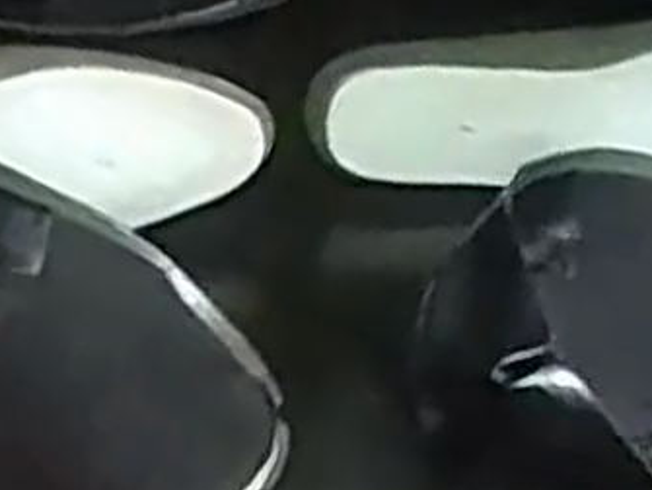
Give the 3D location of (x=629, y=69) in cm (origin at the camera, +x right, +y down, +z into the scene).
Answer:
(15.9, -9.2, 80.3)

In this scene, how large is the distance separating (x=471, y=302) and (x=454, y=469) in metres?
0.077

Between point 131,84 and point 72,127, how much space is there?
37mm

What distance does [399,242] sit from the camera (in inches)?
33.31

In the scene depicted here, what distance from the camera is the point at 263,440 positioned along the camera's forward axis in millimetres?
708

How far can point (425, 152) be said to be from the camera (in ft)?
2.687

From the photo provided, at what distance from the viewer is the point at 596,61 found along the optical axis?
32.01 inches

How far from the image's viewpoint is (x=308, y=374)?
0.724m

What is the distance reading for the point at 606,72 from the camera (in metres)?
0.805

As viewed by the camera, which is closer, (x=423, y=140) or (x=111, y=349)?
(x=111, y=349)

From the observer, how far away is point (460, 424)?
0.667m

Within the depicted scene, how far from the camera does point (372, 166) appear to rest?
833 mm

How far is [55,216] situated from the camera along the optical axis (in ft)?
2.467

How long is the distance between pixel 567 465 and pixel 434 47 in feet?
0.892

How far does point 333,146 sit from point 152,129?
10.6 cm

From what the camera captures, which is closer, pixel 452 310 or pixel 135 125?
pixel 452 310

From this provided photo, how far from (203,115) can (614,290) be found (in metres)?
0.224

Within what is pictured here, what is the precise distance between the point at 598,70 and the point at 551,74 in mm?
24

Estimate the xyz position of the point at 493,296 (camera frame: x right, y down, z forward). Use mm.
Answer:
(76, 23, 688)

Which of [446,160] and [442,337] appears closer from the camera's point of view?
[442,337]

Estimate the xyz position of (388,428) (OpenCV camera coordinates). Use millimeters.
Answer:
(28, 83, 689)
